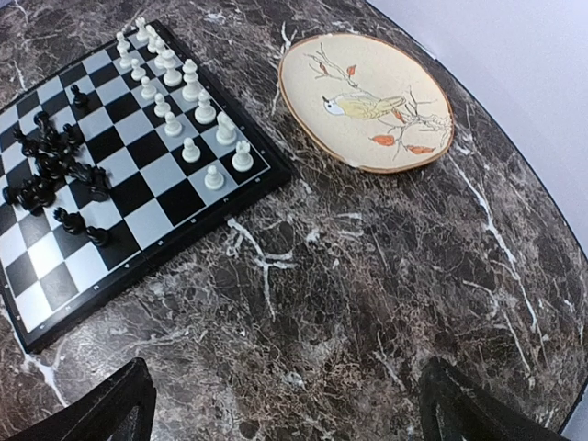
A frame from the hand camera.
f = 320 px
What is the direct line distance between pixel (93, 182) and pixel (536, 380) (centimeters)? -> 50 centimeters.
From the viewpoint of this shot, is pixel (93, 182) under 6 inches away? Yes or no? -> No.
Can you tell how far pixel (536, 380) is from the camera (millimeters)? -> 247 millimeters.
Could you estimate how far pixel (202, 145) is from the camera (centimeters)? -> 27 centimeters.
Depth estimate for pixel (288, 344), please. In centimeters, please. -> 24 centimeters.
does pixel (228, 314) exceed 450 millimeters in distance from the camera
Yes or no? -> No.
